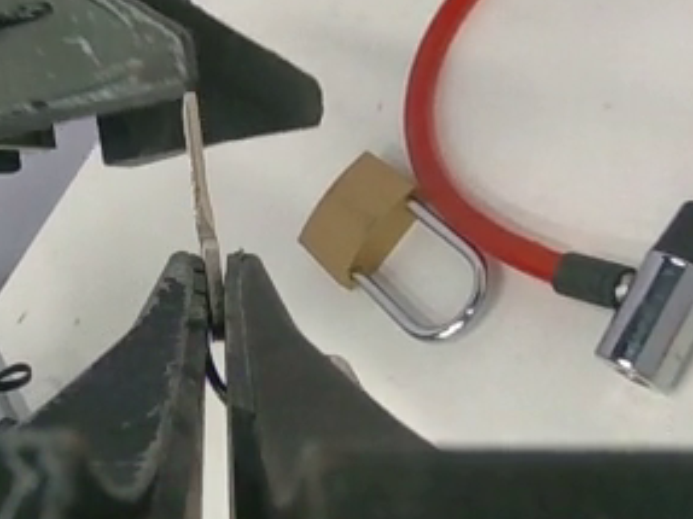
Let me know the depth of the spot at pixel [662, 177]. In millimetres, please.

about 360 mm

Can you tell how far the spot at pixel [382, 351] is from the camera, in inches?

about 16.3 in

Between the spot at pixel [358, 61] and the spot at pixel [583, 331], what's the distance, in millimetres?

about 232 mm

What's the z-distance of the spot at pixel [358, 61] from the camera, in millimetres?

about 524 mm

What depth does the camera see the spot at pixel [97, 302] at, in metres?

about 0.605 m

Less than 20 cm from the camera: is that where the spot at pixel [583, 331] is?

nope

